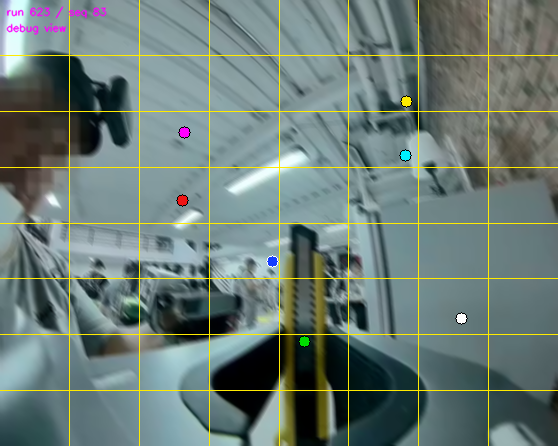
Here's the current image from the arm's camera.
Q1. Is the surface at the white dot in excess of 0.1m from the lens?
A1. Yes

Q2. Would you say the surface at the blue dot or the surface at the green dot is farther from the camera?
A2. The surface at the blue dot

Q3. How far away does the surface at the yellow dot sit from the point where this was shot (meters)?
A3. Approximately 0.94m

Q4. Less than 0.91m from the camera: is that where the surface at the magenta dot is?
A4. No

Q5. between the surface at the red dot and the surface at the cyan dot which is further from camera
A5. The surface at the red dot

